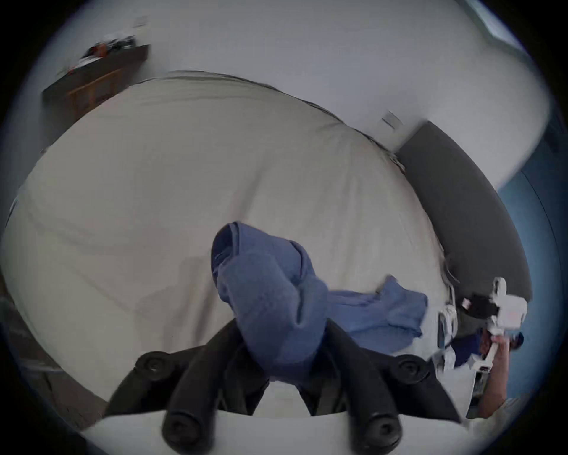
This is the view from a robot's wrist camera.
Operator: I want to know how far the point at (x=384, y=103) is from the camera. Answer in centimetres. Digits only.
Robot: 90.1
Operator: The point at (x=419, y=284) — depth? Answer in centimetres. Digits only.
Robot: 44.8
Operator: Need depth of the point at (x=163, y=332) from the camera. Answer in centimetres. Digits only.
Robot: 16.6
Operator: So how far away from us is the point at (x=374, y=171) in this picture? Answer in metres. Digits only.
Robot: 0.742
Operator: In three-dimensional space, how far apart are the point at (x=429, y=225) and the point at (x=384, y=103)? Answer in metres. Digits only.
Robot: 0.951
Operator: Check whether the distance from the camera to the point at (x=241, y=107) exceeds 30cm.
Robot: Yes.
